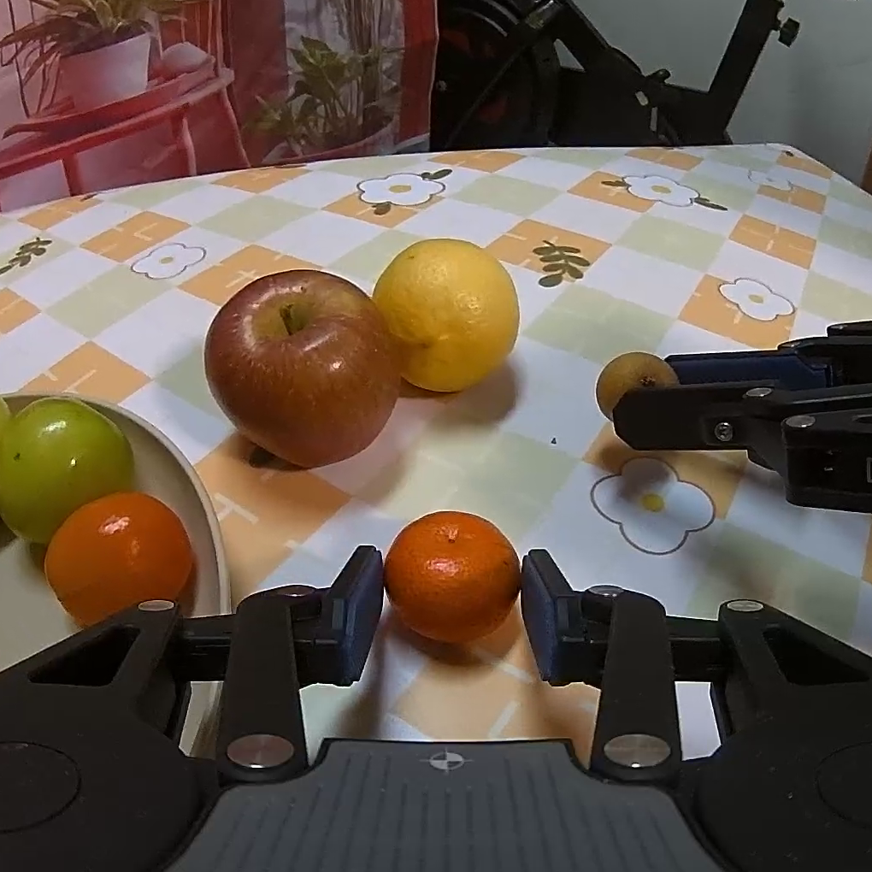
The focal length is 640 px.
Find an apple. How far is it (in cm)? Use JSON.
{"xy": [301, 361], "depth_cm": 18.4}
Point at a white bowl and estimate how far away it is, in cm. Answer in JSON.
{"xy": [7, 615], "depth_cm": 15.8}
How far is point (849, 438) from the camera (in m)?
0.114
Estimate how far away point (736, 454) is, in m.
0.225
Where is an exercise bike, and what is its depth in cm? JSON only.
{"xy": [501, 91], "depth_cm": 124.5}
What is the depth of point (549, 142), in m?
1.327
